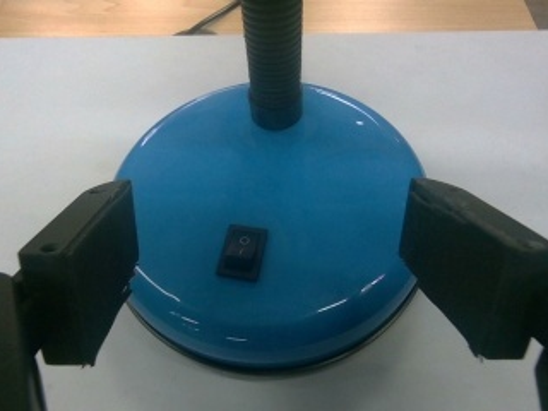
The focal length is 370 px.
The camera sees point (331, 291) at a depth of 13.3 centimetres.
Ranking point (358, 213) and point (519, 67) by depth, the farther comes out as point (519, 67).
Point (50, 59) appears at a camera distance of 26.2 centimetres.
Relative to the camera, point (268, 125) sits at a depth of 17.2 centimetres.
